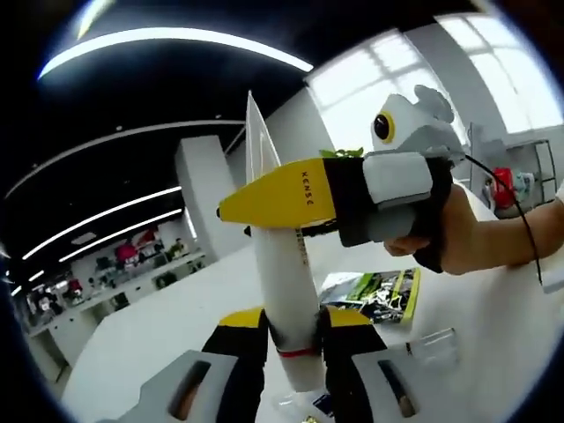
pixel of the booklet: (374, 295)
